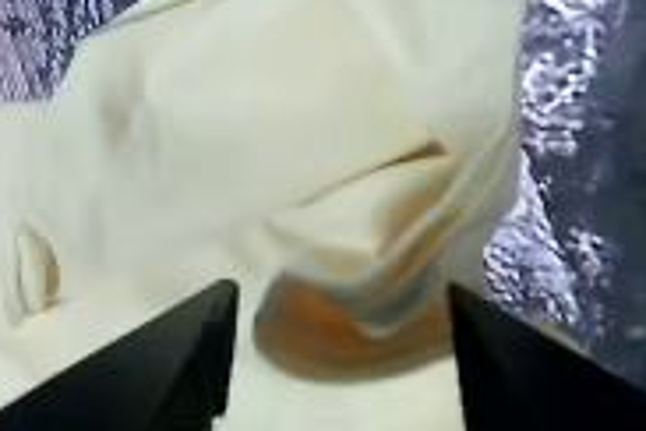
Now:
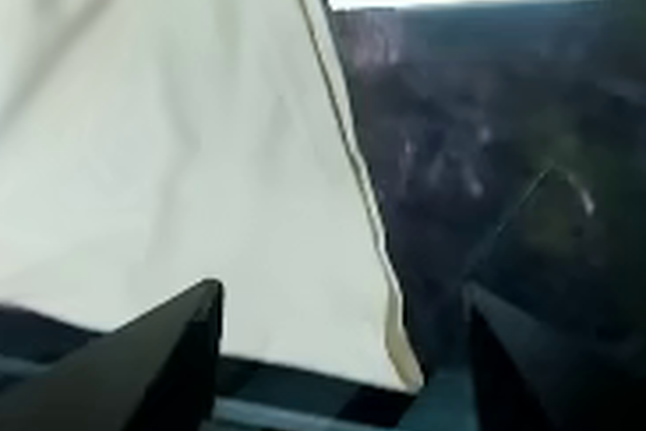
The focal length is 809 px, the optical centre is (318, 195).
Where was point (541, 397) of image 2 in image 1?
on the gripper
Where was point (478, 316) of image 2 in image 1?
on the gripper
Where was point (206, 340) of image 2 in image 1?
on the gripper
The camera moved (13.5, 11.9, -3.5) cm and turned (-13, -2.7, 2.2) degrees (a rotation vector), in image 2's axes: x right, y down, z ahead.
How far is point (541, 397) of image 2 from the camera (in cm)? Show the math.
In image 1: it moves with the camera, so can't triangulate
Depth by eye ≈ 11.8 cm
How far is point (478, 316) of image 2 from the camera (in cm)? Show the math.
In image 1: it moves with the camera, so can't triangulate
Depth by eye ≈ 15.1 cm
